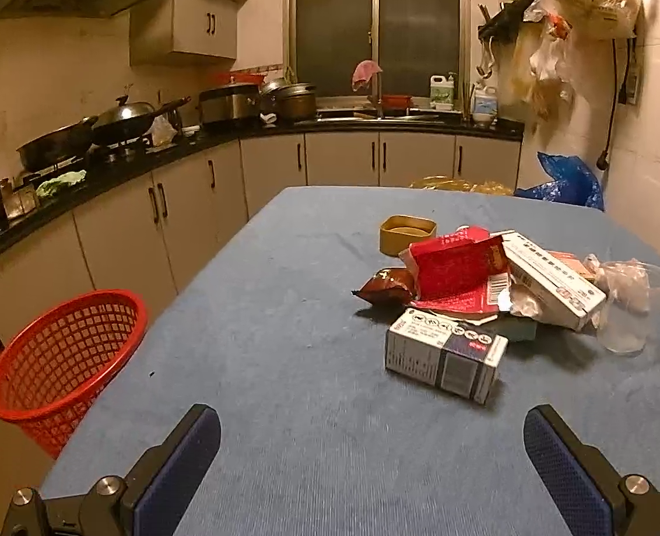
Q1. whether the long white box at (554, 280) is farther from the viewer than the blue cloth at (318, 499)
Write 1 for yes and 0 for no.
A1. 1

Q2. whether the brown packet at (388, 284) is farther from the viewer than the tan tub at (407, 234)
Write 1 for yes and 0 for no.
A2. 0

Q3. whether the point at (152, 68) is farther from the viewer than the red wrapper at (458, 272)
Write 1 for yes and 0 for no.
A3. 1

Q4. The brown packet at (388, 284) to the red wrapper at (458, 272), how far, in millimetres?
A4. roughly 59 mm

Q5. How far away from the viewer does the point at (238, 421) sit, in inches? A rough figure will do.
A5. roughly 8 in

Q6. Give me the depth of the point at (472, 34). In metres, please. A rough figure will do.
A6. roughly 1.77 m

